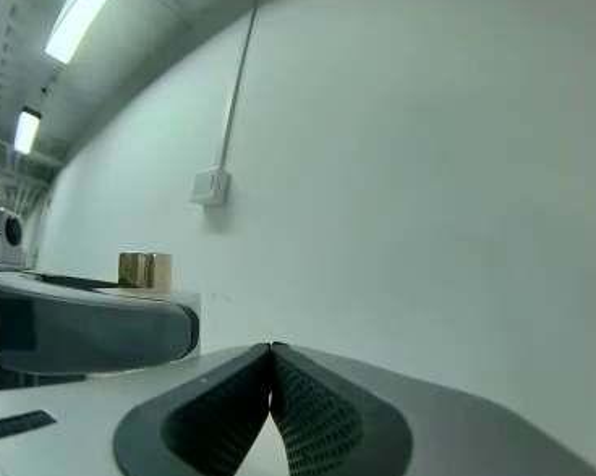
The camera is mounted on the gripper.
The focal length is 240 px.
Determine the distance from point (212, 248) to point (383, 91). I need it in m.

Somewhere around 0.505 metres.

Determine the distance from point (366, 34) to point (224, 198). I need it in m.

Somewhere around 0.540 metres.

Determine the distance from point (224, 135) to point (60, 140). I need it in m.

Somewhere around 3.392 metres.

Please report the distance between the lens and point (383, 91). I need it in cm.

Maybe 43.0 centimetres.

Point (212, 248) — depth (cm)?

Somewhere near 55.7 centimetres.

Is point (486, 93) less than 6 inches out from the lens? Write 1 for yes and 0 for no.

0

